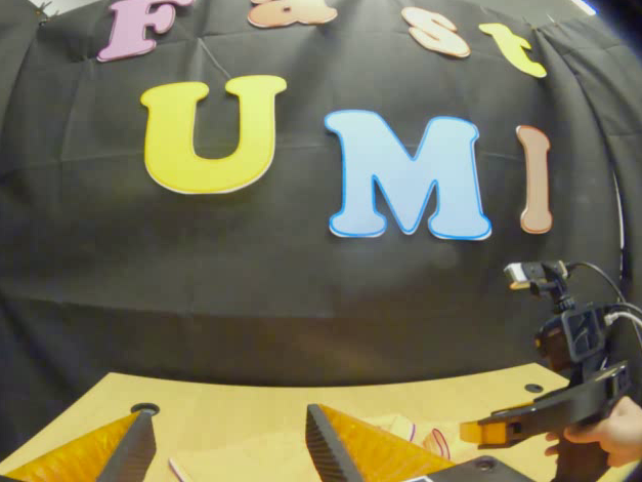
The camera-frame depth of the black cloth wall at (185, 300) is 66.1 cm.
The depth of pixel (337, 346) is 69.7 cm.
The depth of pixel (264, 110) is 76.0 cm.
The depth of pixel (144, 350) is 63.9 cm.
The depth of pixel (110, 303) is 63.4 cm.
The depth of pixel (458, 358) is 73.5 cm.
